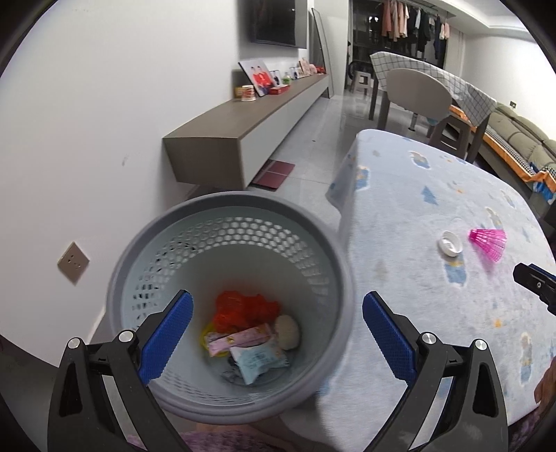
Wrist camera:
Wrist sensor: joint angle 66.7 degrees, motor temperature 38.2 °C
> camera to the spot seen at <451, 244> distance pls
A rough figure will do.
Looks like 24 cm.
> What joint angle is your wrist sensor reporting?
My wrist sensor reports a joint angle of 66.7 degrees.
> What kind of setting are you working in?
You are indoors in what looks like a home living area, with a table, chairs and a wall-mounted screen.
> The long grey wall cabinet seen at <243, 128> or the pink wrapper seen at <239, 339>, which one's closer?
It looks like the pink wrapper is nearer.
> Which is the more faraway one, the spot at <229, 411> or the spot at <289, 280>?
The more distant is the spot at <289, 280>.
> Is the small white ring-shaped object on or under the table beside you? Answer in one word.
On
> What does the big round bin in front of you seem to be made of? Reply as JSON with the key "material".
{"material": "plastic"}
